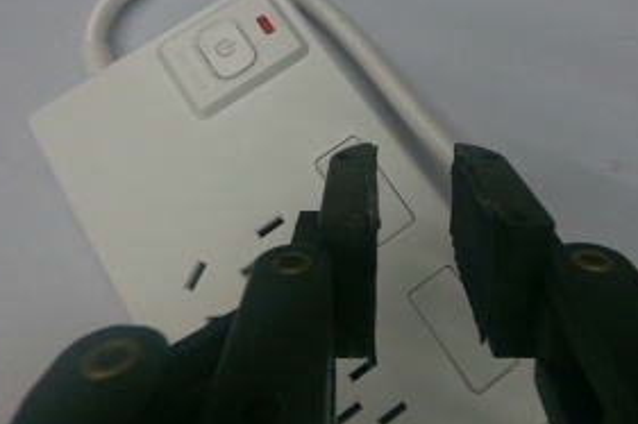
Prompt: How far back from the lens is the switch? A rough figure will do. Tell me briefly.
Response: Along the camera's viewing axis, the switch is 14 cm out.

